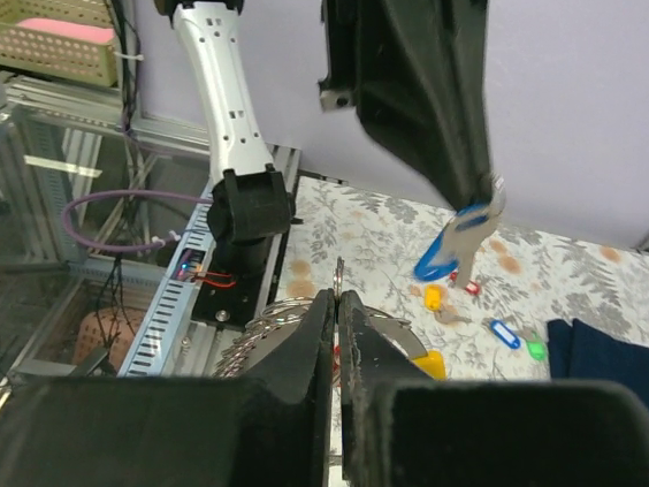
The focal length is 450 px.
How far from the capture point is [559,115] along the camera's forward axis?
2.402ft

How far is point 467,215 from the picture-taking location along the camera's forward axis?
0.552ft

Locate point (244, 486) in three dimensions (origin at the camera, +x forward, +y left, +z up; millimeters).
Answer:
(31, 6, -17)

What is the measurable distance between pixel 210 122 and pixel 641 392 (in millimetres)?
609

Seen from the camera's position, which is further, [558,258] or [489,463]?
[558,258]

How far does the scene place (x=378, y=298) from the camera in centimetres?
60.9

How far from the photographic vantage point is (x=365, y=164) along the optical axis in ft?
2.736

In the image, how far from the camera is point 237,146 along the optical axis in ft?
1.585

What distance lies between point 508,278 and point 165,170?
580 millimetres

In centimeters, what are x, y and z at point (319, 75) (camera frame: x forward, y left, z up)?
(72.9, 0.8, 27.2)

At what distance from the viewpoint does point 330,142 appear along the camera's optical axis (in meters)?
0.809

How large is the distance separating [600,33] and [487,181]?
2.147 ft

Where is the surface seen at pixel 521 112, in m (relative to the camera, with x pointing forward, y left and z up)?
(0.734, -0.328, 0.219)

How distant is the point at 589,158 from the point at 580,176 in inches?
1.52

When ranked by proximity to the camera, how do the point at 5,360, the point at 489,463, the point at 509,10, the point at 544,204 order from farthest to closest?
the point at 544,204 > the point at 509,10 > the point at 5,360 > the point at 489,463

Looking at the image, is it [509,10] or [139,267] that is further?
[509,10]

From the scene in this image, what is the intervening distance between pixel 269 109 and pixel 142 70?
0.701 ft

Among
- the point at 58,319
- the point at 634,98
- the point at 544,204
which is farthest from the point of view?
the point at 544,204

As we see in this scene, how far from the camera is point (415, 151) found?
0.646 feet

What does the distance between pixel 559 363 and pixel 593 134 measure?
41.3cm

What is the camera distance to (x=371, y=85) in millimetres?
204

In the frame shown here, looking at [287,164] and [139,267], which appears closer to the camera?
[139,267]

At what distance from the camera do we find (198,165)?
778mm
